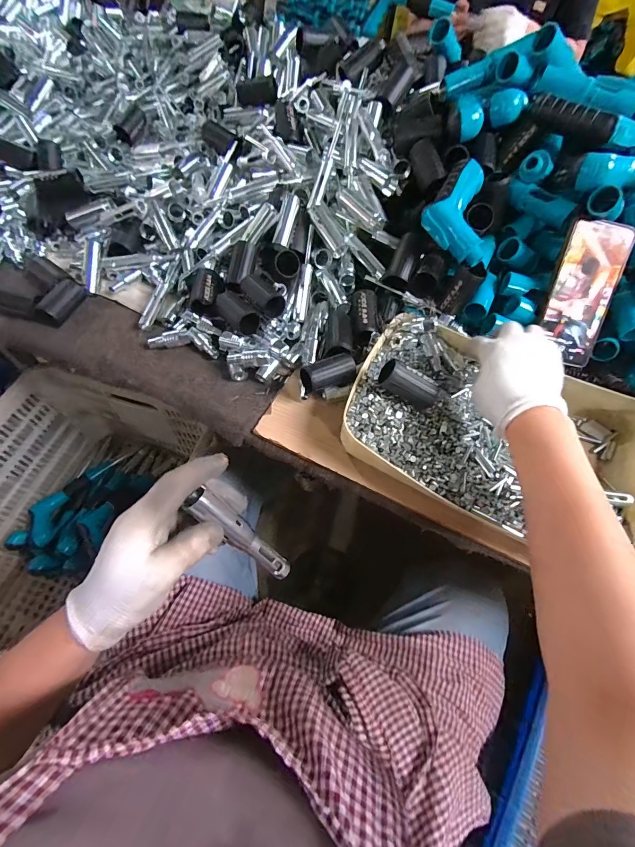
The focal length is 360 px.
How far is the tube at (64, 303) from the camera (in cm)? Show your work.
Opposite edges: (78, 283), (41, 321)
Real span ≈ 7.2 cm
Span in the image = √((78 − 41)² + (321 − 283)²) = 53 px
Depth = focal length × real span ÷ span in the image = 360 × 7.2 ÷ 53 = 48.9 cm
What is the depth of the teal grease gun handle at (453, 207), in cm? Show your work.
Opposite edges: (471, 159), (468, 266)
Real span ≈ 13.1 cm
Span in the image = √((471 − 468)² + (266 − 159)²) = 107 px
Depth = focal length × real span ÷ span in the image = 360 × 13.1 ÷ 107 = 44.1 cm
